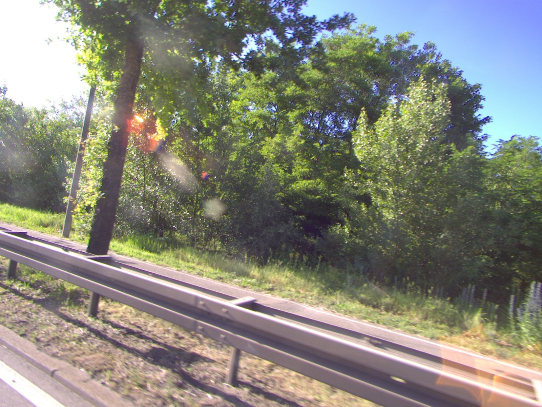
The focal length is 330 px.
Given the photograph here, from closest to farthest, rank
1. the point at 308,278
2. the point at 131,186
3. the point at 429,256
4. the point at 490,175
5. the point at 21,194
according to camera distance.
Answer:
the point at 308,278 < the point at 429,256 < the point at 490,175 < the point at 131,186 < the point at 21,194

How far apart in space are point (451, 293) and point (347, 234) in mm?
3718

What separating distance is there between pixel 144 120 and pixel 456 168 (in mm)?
9501

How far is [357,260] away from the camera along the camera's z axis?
10156 millimetres

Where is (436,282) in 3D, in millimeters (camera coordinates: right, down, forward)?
(4746, 2187, 9833)

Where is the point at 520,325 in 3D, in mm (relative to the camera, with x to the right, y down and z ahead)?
(4488, 2124, 6230)

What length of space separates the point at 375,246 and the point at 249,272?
394cm

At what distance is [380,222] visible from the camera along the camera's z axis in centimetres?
991

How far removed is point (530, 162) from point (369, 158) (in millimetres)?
29324

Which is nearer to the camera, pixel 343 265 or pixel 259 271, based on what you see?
pixel 259 271

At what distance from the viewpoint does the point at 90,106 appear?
10.4 m

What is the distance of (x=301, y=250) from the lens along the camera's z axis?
15.4 meters

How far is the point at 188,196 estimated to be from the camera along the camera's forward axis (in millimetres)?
11459

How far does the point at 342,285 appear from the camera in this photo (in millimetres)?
8739

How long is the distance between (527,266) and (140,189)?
12.9 m

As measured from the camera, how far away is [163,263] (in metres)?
8.58

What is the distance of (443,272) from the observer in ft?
31.9

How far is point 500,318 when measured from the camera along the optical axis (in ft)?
29.2

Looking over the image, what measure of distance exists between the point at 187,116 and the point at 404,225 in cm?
725

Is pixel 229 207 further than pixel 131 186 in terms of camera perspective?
No

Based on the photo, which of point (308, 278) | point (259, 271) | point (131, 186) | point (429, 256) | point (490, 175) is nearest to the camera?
point (308, 278)

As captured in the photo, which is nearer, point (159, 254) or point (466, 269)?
point (466, 269)

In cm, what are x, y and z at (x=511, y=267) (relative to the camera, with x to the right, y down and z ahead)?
(737, 189, 1067)
